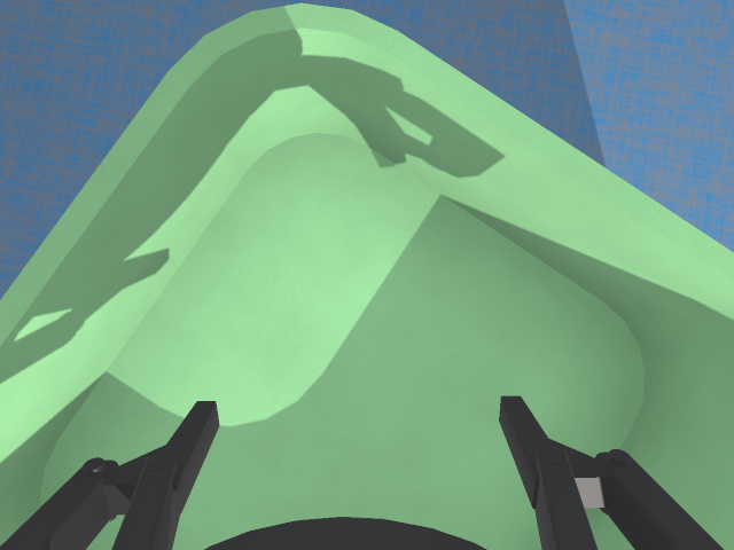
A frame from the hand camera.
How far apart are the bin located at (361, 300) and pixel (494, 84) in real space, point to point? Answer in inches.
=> Best guess: 4.1 inches.
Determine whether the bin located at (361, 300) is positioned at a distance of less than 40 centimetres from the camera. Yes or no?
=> Yes
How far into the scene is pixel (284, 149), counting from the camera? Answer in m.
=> Roughly 0.202 metres from the viewpoint.
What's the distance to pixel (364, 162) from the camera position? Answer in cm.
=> Roughly 20.3 centimetres.
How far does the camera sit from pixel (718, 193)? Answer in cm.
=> I'd say 21.2 centimetres.
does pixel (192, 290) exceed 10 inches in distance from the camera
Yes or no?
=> No
